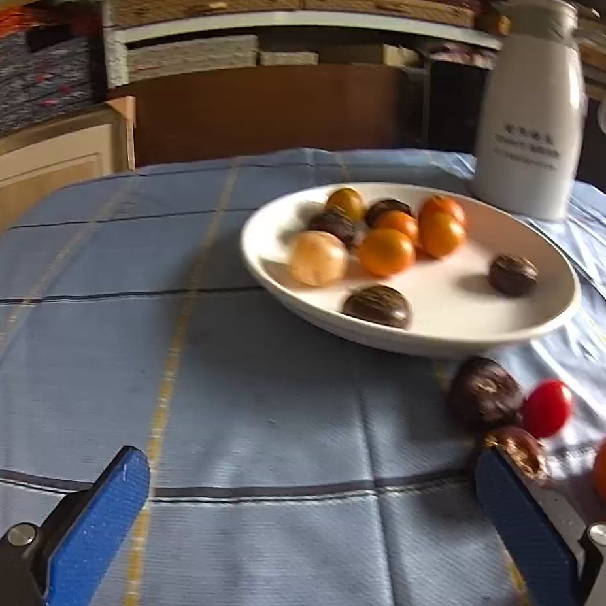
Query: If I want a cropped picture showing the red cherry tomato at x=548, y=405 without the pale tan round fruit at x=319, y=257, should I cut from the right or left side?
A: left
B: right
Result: A
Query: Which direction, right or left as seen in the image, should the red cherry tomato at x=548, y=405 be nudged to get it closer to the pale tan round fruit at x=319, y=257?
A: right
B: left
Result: B
